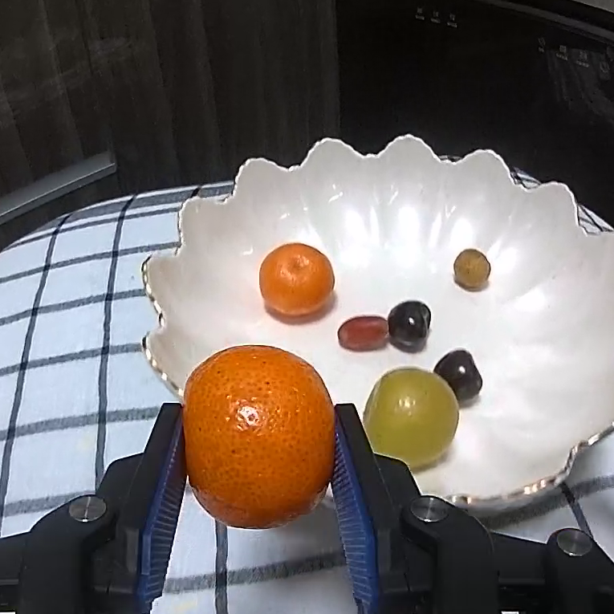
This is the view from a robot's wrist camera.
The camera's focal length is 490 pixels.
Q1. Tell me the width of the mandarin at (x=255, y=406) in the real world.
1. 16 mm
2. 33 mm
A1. 2

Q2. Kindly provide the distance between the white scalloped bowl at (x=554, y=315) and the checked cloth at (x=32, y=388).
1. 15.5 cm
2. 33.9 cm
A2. 2

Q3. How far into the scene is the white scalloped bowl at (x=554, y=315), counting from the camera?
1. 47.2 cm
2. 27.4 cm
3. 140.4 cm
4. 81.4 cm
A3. 2

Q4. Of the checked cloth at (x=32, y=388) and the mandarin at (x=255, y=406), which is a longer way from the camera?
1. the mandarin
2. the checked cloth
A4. 2

